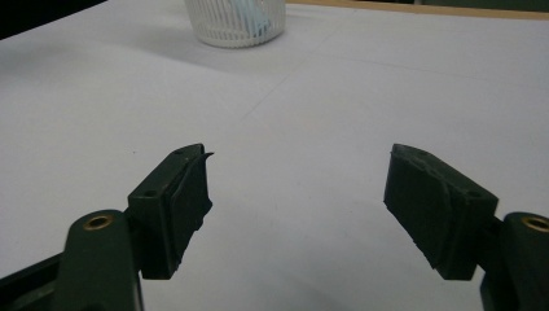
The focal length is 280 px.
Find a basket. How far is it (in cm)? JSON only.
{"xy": [235, 21], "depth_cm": 31.2}
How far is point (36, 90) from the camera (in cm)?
31.6
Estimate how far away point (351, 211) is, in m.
0.165
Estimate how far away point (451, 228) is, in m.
0.074
